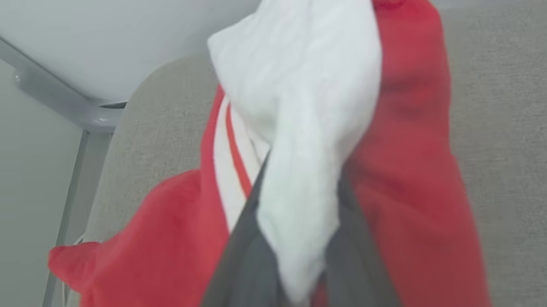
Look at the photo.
Pixel (74, 67) sits 73.0 cm from the camera.
Pixel (16, 175) lies at roughly 65.1 cm from the camera.
Pixel (0, 1) lies at a distance from pixel (485, 143) of about 68.9 cm.
The range from the camera to pixel (485, 143) is 24.7 cm.
From the camera, pixel (0, 1) is more distant than pixel (545, 226) by 36.5 cm.
Out of pixel (536, 269) and pixel (27, 143), closest to the camera is pixel (536, 269).
